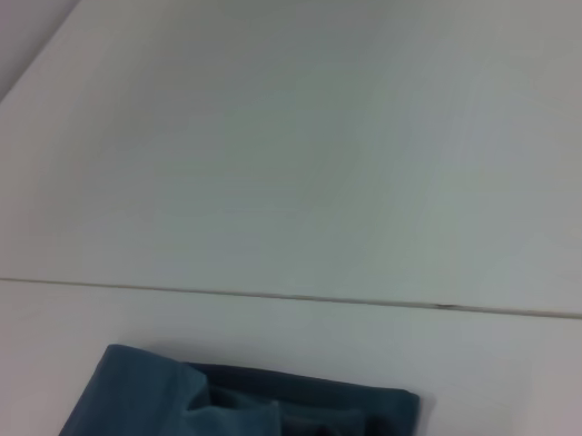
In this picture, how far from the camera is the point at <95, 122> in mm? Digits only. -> 832
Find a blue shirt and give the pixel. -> <218, 425>
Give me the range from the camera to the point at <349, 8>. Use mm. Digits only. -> 754
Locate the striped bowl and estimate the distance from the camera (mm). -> Not in the image.
